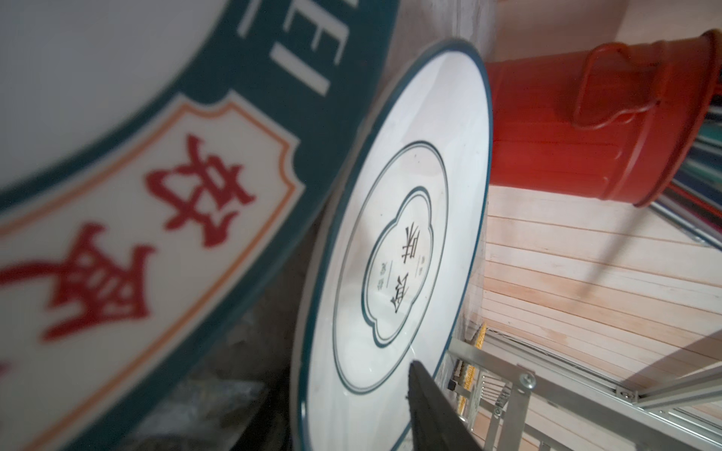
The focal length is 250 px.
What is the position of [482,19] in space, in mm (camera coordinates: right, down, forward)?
(93, -144, 183)

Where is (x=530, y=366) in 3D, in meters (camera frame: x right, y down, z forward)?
(0.525, 0.371, 0.749)

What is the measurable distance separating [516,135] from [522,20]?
11.3 cm

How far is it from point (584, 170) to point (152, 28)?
0.737ft

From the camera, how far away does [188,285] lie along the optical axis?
1.57 inches

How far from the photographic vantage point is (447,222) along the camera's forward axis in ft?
0.590

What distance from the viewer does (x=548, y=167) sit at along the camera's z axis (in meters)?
0.180

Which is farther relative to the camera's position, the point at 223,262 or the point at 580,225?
the point at 580,225

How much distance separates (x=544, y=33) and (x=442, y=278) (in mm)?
215

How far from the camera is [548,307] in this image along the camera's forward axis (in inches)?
22.19

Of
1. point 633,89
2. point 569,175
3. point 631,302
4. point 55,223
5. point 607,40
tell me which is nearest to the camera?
point 55,223

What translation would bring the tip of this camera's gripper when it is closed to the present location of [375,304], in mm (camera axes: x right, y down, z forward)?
(12, -17, 32)

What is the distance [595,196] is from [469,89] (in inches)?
5.29

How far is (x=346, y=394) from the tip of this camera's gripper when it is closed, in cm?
2.7

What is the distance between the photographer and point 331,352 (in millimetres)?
100

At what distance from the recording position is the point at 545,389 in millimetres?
180

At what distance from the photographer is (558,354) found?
0.728 m

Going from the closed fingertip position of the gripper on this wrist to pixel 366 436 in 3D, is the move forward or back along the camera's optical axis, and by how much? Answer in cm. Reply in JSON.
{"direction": "forward", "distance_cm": 3.7}

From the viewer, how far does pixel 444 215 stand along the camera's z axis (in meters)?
0.173

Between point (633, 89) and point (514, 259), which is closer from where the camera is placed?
point (633, 89)

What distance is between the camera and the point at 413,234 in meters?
0.144

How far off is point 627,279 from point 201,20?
58.9 centimetres

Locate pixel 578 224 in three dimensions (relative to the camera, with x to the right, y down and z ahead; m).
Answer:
(0.322, -0.011, 0.361)

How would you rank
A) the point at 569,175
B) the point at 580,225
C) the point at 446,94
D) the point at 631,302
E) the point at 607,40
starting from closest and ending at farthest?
1. the point at 446,94
2. the point at 569,175
3. the point at 607,40
4. the point at 580,225
5. the point at 631,302

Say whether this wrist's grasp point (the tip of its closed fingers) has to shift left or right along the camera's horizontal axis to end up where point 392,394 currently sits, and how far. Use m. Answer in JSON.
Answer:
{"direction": "right", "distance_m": 0.024}

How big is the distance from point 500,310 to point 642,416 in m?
0.580
